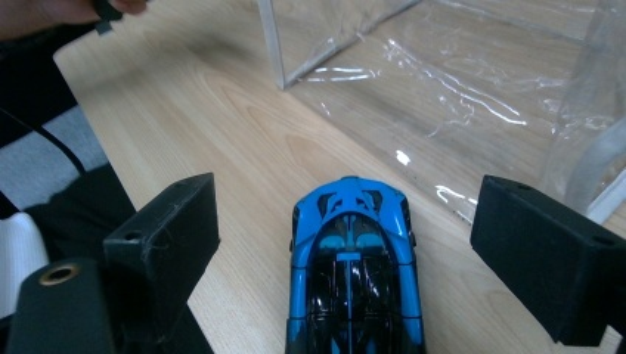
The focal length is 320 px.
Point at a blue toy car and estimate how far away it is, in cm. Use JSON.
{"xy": [355, 310], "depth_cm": 14.1}
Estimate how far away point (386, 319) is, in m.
0.139
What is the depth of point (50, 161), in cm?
135.2
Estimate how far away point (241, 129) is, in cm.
27.9
